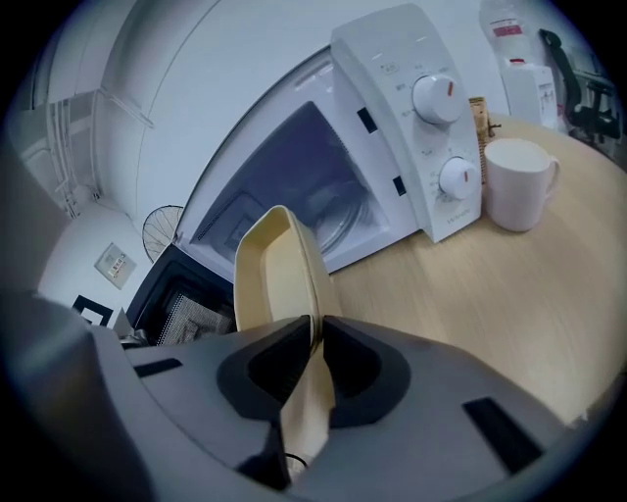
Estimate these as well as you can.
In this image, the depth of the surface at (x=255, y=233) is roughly 0.205m.
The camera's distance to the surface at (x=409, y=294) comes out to 0.177m.
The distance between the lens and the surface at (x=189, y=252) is 0.226m.
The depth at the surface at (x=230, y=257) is 0.307m.
